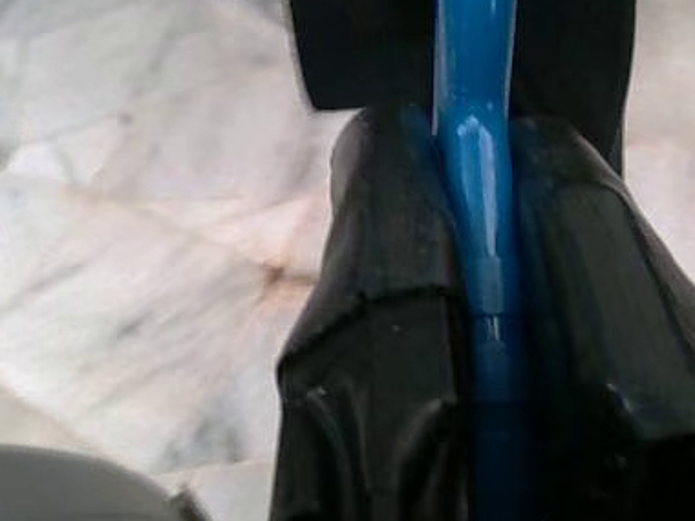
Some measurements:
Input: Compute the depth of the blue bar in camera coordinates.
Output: about 82 mm
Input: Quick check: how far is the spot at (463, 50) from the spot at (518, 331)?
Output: about 33 mm
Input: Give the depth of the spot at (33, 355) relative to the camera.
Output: about 1062 mm
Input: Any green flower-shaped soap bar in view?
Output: nope
